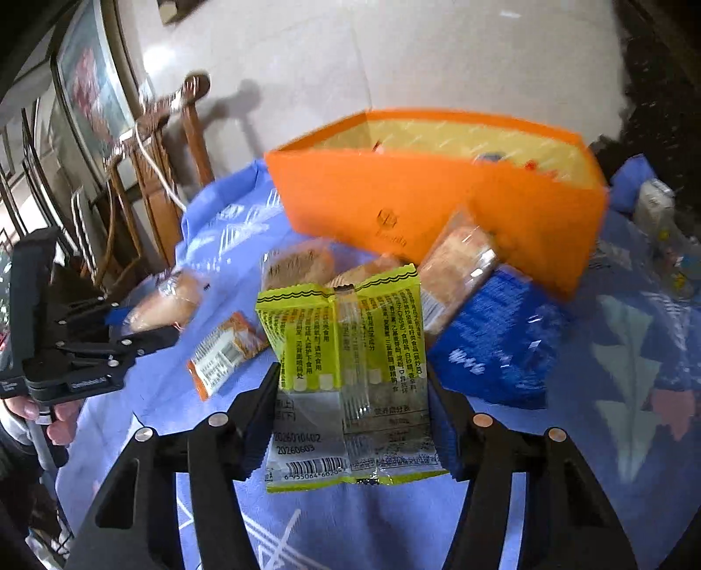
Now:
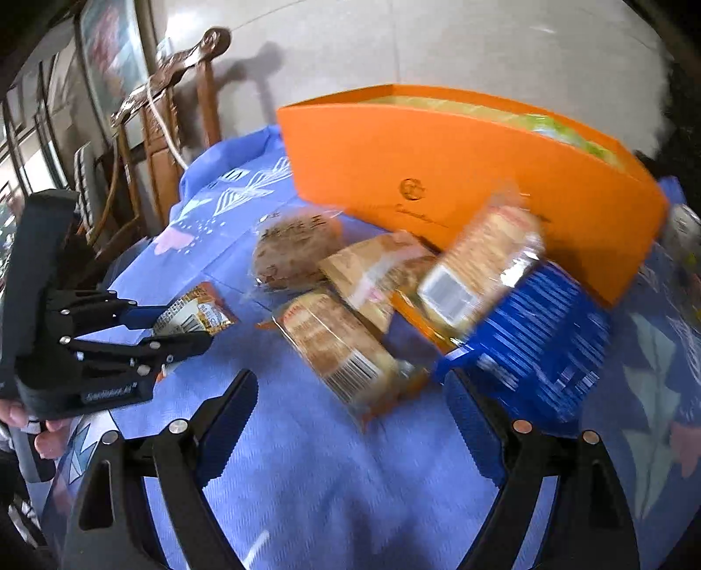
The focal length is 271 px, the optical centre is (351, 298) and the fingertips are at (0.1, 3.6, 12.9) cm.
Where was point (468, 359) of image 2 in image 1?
[441, 355]
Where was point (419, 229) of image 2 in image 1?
[398, 249]
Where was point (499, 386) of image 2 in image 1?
[468, 374]
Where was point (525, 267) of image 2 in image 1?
[481, 276]
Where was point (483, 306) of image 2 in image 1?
[450, 311]
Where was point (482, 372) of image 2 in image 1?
[453, 365]
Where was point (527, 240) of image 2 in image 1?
[480, 253]
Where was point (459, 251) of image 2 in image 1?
[427, 269]
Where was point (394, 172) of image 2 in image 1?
[371, 205]
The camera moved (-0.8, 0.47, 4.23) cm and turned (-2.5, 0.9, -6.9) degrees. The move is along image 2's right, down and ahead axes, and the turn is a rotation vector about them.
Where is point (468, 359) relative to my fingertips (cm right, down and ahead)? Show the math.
In image 1: (441, 355)
Lens distortion: too large to triangulate
Depth ≈ 13.1 cm
Right of the camera ≈ 6.2 cm
Down from the camera ≈ 3.2 cm
Offset = (right, down, depth) - fingertips = (6.2, 3.2, 13.1) - (0.1, 3.6, 12.9) = (6.1, -0.4, 0.2) cm
Between the fingers? no
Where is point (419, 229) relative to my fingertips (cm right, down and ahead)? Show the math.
In image 1: (398, 249)
Lens distortion: small
Corrected for the turn = (398, 249) rotated by (2.5, -0.9, 6.9) degrees = (400, 243)
Disparity in x = 400 - 419 = -19 px
Pixels from centre = 400 - 351 = 49 px
Depth = (focal length × move right - pixels from centre × move ahead) / disparity = (271 × (-0.8) - 49 × 4.23) / (-19) = (-216.8 - 207.27) / (-19) = -424.07 / (-19) = 22.3 cm
Right of the camera ≈ 5.8 cm
Down from the camera ≈ -5.9 cm
Offset = (right, down, depth) - fingertips = (5.8, -5.9, 22.3) - (0.1, 3.6, 12.9) = (5.7, -9.5, 9.4) cm
Between the fingers? no
